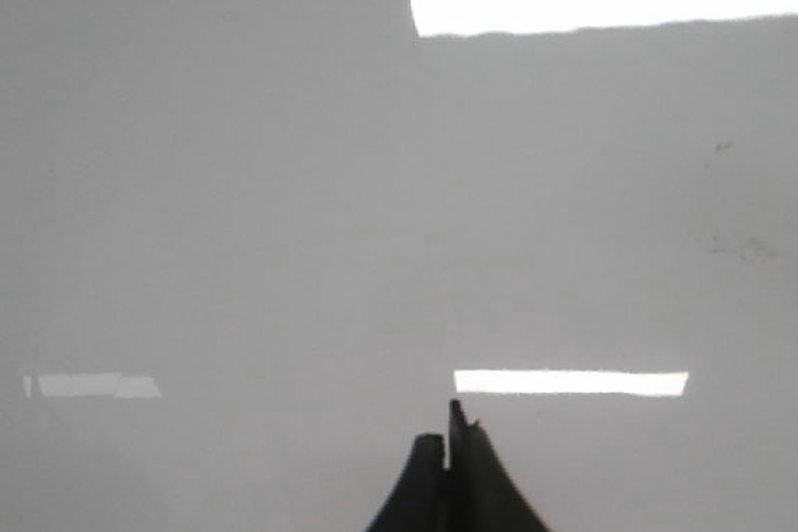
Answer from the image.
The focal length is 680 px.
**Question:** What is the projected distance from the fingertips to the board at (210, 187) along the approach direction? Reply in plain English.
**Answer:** To be level with the board at (210, 187), the gripper must still advance 0.317 m.

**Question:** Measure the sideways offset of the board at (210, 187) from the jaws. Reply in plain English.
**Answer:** The off-center distance of the board at (210, 187) from the gripper centerline is 0.146 m left.

